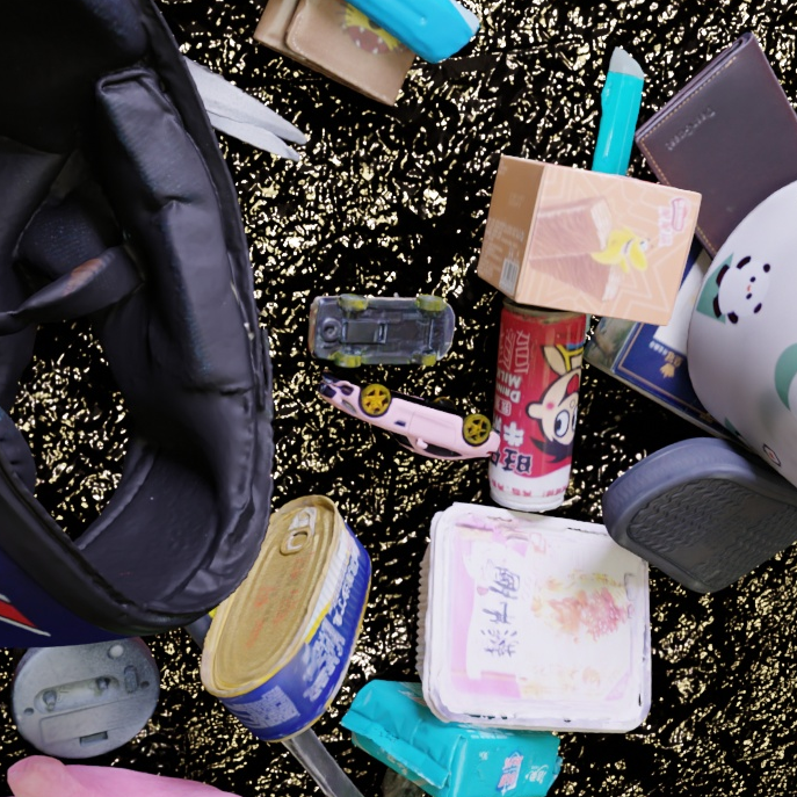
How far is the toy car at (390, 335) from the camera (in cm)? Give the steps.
Edge pixels: (309, 330), (455, 330)
Physical size ~ 8.7 cm
Size in the image = 455 - 309 = 146 px
Focal length ~ 1060 px
Distance from the camera = focal length * physical size / size in the image = 1060 * 8.7 / 146 = 63.2 cm
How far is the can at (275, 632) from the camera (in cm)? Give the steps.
Edge pixels: (351, 530), (236, 717)
Physical size ~ 12.8 cm
Size in the image = sqrt((351 - 236)**2 + (717 - 530)**2) = 220 px
Distance from the camera = focal length * physical size / size in the image = 1060 * 12.8 / 220 = 61.7 cm
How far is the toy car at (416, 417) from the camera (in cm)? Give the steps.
Edge pixels: (318, 394), (498, 448)
Physical size ~ 11.5 cm
Size in the image = sqrt((498 - 318)**2 + (448 - 394)**2) = 188 px
Distance from the camera = focal length * physical size / size in the image = 1060 * 11.5 / 188 = 64.8 cm
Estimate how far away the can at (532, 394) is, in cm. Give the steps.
Edge pixels: (545, 309), (524, 511)
Physical size ~ 13.1 cm
Size in the image = sqrt((545 - 524)**2 + (511 - 309)**2) = 203 px
Distance from the camera = focal length * physical size / size in the image = 1060 * 13.1 / 203 = 68.4 cm
